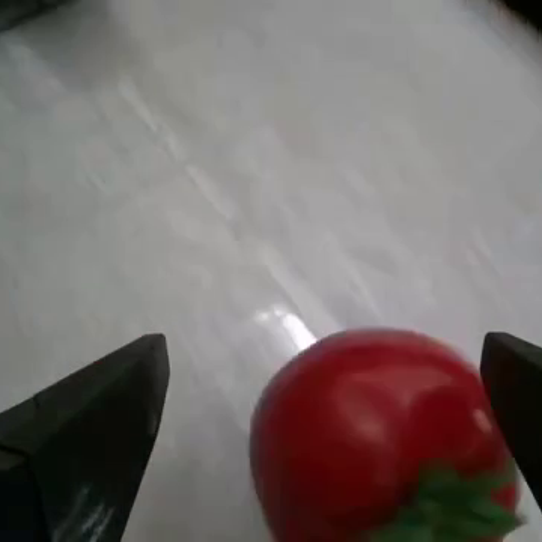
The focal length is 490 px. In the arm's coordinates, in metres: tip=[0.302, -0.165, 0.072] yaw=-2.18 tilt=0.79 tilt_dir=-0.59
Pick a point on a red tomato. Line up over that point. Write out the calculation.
Red tomato: at (372, 429)
Where the gripper would land: (321, 379)
Error right in the image ≈ 0.012 m
Error up in the image ≈ -0.014 m
Image right, in the arm's axes = (cos(yaw), sin(yaw)) = (cos(-2.18), sin(-2.18)) = (-0.572, -0.820)
Image up, in the arm's axes = (-sin(yaw), cos(yaw)) = (0.820, -0.572)
Move = error right · image right + error up · image up = 0.012 · (-0.572, -0.820) + (-0.014) · (0.820, -0.572) = (-0.018, -0.002) m
New position = tip + move = (0.302, -0.165) + (-0.018, -0.002) = (0.284, -0.167) m
Distance to move = √((-0.018)² + (-0.002)²) = 0.018 m
Lined up already (within 0.02 m)? 0.018 < 0.02, so yes
